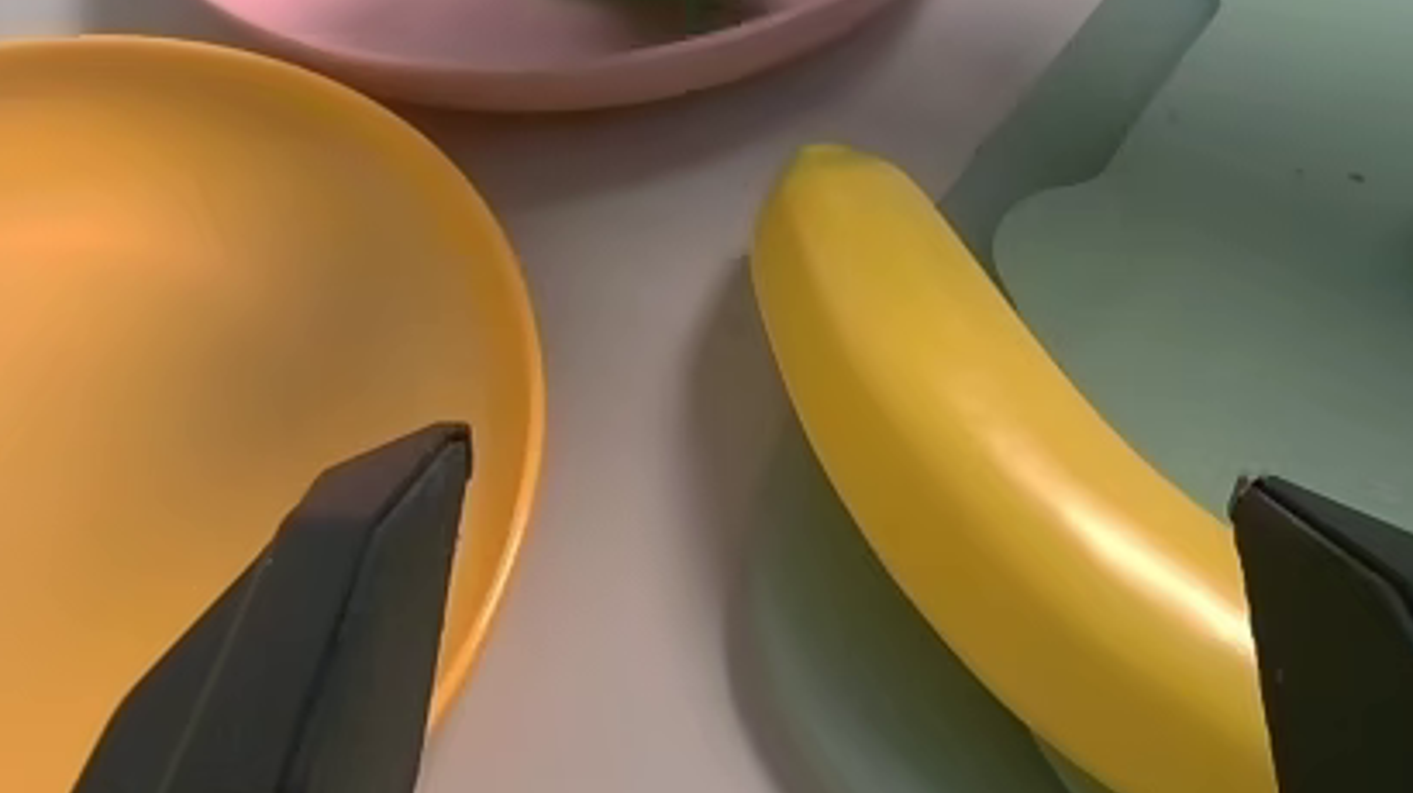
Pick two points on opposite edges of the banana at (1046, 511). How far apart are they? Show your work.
True size ≈ 3.7 cm
Edges: (928, 619), (1125, 441)
Apparent size = √((1125 − 928)² + (619 − 441)²) = 266 px
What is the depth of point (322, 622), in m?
0.091
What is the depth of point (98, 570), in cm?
22.3
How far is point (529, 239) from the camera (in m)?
0.266
